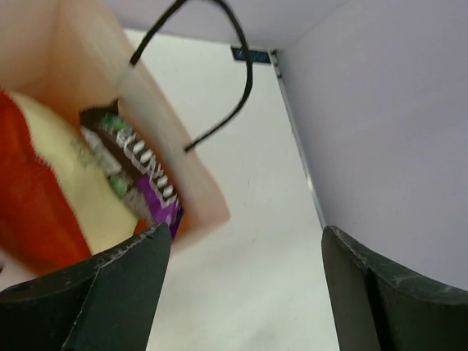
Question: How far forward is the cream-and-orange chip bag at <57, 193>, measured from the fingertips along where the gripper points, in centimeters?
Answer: Around 5.8 centimeters forward.

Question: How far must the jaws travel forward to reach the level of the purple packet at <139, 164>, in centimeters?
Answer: 9.8 centimeters forward.

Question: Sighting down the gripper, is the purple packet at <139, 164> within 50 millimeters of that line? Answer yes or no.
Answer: No.

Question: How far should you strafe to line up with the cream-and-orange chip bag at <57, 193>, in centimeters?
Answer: Estimate: 13.2 centimeters to the left.

